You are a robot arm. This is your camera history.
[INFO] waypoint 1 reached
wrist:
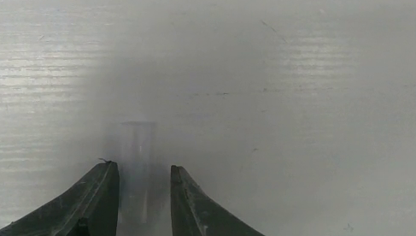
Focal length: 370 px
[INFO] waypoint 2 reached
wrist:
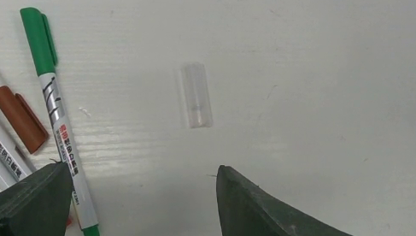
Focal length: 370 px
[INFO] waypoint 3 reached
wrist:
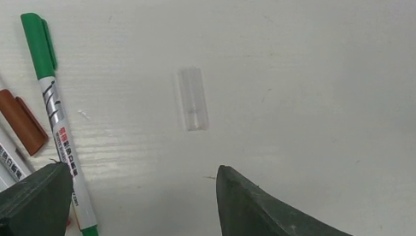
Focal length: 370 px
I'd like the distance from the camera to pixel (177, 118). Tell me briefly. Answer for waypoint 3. Its depth is about 24.0 centimeters.
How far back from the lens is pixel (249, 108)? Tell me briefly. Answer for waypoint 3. 25.6 centimeters.
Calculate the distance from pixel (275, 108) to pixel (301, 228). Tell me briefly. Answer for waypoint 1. Just about 5.5 centimeters.
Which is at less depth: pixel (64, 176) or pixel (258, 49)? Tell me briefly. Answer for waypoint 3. Pretty sure it's pixel (64, 176).
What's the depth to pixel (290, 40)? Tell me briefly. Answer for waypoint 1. About 16.2 centimeters.
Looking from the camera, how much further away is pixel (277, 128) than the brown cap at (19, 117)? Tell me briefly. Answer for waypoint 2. 5.6 centimeters.
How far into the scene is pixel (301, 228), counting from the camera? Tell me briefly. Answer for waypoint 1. Estimated at 17.0 centimeters.
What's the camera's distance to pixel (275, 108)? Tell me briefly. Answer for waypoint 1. That's 16.2 centimeters.
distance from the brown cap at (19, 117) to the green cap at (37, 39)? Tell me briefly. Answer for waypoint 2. They're about 4.8 centimeters apart.
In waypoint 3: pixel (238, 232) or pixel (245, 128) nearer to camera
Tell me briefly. Pixel (238, 232).
